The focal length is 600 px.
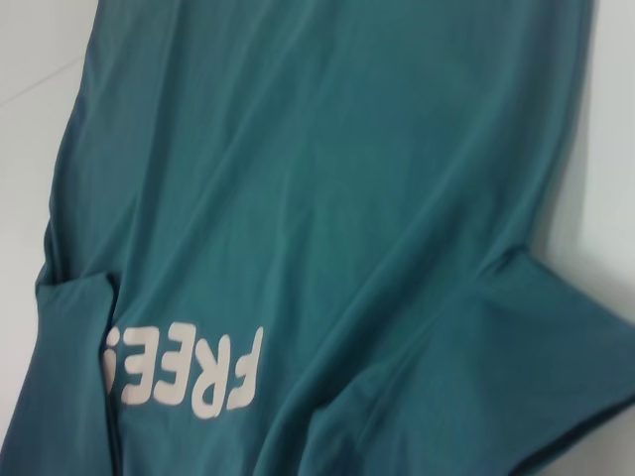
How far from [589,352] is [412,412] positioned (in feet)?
0.268

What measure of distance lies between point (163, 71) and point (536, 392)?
15.54 inches

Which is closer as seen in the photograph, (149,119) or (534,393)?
(534,393)

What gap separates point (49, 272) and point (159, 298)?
161 millimetres

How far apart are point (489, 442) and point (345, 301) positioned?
102 mm

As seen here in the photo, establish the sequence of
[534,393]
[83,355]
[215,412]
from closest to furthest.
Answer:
[534,393], [215,412], [83,355]

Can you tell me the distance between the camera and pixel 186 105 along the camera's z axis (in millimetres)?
488

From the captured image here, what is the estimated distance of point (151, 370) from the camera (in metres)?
0.424

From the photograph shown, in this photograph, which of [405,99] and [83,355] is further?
[83,355]

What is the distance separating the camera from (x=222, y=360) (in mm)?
378

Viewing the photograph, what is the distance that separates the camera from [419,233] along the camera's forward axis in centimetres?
30.3

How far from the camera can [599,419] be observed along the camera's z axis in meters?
0.231

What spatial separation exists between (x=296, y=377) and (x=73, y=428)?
8.72 inches

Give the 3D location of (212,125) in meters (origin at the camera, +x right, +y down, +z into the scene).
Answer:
(-0.083, -0.087, 0.453)

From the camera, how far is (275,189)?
1.262 feet

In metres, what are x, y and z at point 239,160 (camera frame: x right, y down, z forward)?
(-0.057, -0.056, 0.415)

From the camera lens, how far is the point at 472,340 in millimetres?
271

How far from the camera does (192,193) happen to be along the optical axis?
0.446 metres

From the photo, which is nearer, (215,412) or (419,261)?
(419,261)

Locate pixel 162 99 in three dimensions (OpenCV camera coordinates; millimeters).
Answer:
(-132, -116, 498)

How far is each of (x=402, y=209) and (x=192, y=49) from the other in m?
0.278

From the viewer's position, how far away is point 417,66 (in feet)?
1.108

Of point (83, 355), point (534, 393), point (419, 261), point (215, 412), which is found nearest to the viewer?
point (534, 393)
